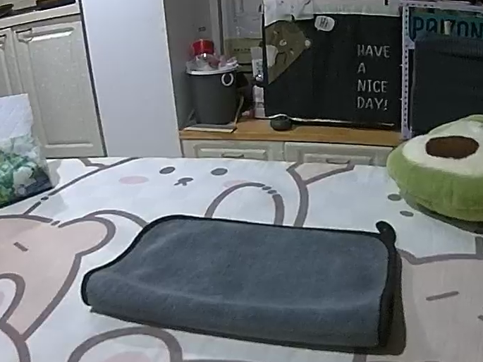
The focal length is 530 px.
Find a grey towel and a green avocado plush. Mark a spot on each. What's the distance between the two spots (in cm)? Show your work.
Grey towel: at (268, 283), depth: about 51.8 cm
Green avocado plush: at (467, 171), depth: about 56.5 cm
Offset across the image: about 25.7 cm
Depth offset = 56.5 - 51.8 = 4.7 cm
Distance = sqrt(offset across the image^2 + depth offset^2) = sqrt(25.7^2 + 4.7^2) = 26.1 cm
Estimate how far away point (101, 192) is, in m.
0.742
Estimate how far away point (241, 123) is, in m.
2.420
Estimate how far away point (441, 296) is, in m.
0.503
